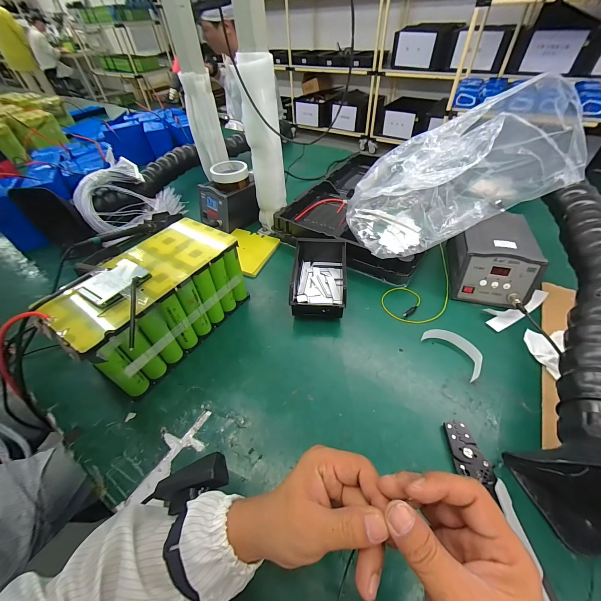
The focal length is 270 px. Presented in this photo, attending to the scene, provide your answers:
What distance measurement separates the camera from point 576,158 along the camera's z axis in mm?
447

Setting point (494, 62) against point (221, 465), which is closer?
point (221, 465)

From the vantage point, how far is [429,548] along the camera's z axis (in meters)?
0.166

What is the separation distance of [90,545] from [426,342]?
1.671ft

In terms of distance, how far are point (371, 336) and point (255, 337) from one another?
0.213 m

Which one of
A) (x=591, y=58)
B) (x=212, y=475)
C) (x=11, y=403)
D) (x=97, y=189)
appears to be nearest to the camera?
(x=212, y=475)

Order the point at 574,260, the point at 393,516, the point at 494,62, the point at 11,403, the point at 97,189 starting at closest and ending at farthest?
the point at 393,516 → the point at 574,260 → the point at 11,403 → the point at 97,189 → the point at 494,62

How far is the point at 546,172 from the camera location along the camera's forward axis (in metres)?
0.481

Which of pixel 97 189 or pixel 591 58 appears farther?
pixel 591 58

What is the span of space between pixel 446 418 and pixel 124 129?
142.6 centimetres

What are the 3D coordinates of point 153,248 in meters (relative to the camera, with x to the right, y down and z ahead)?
(-0.254, -0.089, 0.468)

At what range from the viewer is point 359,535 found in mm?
182

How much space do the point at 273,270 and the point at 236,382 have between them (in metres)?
0.283

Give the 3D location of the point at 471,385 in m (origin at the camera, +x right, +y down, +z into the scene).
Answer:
(0.268, 0.133, 0.424)

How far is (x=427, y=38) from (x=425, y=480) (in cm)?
270.9

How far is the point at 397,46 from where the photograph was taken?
2066mm

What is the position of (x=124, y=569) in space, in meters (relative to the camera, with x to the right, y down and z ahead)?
(-0.151, 0.230, 0.232)

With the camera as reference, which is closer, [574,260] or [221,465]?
[221,465]

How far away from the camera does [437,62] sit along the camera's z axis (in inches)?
77.22

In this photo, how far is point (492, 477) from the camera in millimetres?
334

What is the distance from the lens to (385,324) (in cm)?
51.2

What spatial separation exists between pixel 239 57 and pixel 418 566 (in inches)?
28.17

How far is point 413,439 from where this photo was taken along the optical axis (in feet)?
1.236
